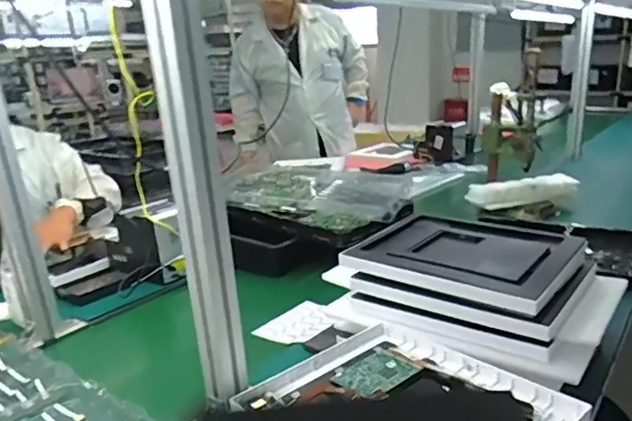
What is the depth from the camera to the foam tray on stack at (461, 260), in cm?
89.2
